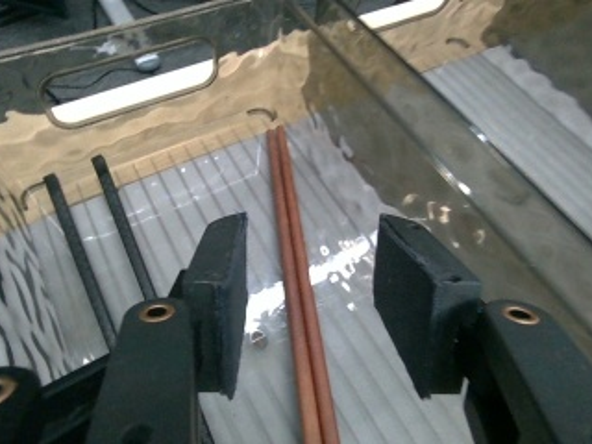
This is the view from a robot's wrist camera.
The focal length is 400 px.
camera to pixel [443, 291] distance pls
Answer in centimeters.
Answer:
7.4
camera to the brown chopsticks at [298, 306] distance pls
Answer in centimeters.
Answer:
18.8
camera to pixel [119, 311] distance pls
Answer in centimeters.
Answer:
17.9
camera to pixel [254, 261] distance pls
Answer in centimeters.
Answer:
19.9
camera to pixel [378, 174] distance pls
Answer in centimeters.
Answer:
18.3
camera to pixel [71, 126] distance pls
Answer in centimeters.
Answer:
18.8
